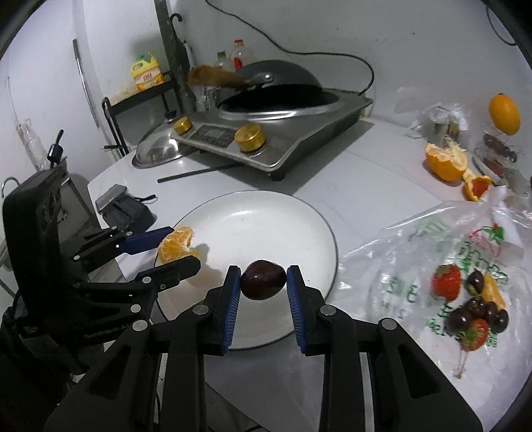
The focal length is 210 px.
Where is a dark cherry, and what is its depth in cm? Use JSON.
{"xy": [263, 284], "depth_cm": 11.5}
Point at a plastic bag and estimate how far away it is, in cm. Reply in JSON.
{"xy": [432, 239], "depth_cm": 15.2}
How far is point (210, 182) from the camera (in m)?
0.351
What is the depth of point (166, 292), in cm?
17.4
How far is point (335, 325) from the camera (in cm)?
6.8
